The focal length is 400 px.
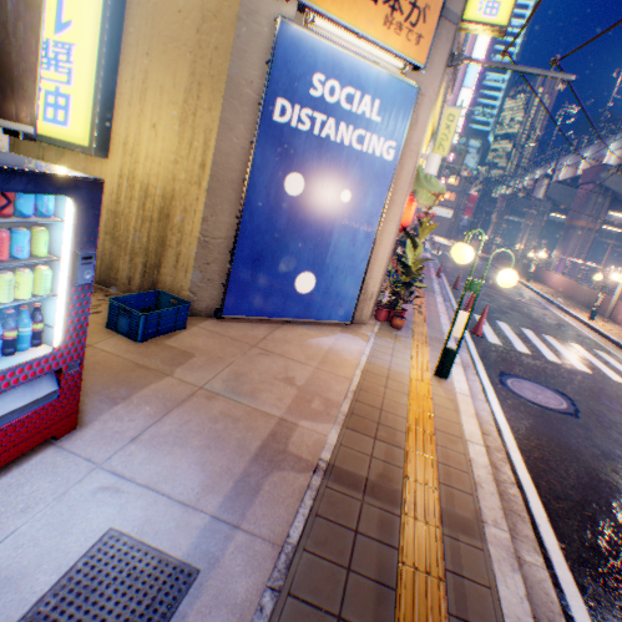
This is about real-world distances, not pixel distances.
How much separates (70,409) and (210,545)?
155 centimetres

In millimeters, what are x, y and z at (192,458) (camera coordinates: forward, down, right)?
(3428, 1234, -999)

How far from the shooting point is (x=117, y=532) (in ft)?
8.62

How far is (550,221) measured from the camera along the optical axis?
62466 mm

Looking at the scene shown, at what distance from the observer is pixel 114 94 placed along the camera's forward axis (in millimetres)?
5774

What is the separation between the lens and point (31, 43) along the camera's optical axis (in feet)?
8.81

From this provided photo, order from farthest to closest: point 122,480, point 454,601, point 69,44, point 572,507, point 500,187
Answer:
point 500,187
point 69,44
point 572,507
point 122,480
point 454,601

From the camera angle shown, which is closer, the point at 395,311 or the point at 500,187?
the point at 395,311

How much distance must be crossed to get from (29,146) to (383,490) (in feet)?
24.0

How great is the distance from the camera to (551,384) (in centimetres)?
833

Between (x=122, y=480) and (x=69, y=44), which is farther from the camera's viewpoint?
(x=69, y=44)

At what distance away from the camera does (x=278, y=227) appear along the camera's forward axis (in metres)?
6.34

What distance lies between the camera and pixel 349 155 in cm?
646

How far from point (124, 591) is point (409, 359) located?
5.51 m

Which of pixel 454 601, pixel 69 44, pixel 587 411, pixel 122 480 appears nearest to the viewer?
pixel 454 601

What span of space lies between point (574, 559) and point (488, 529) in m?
0.99

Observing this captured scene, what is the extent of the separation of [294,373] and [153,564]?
121 inches

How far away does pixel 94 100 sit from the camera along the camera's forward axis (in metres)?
5.61

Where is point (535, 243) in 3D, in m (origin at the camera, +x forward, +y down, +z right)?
(39.58, -6.82, 22.47)

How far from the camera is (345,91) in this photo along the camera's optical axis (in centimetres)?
602

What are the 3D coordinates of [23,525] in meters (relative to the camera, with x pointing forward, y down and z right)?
(2.52, 1.31, -1.77)

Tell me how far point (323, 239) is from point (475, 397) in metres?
3.66

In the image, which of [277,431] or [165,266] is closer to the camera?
[277,431]
